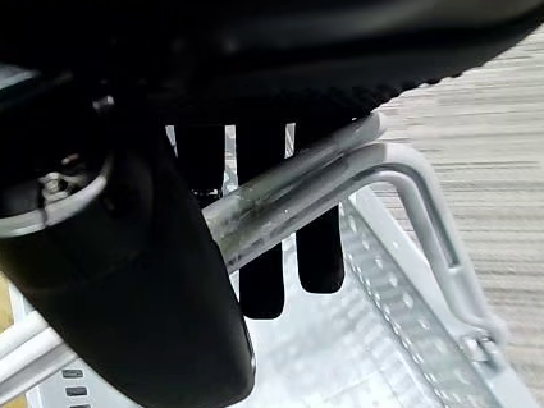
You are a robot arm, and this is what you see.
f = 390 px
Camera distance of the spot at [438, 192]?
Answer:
0.126 m
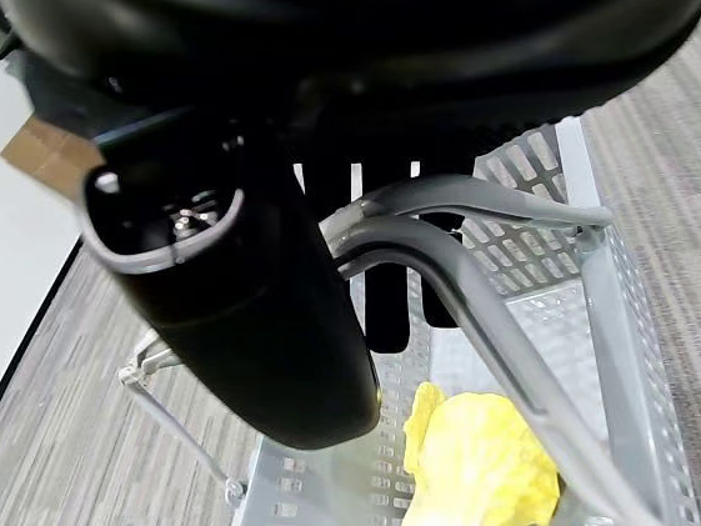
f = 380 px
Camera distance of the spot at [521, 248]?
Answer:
0.340 m
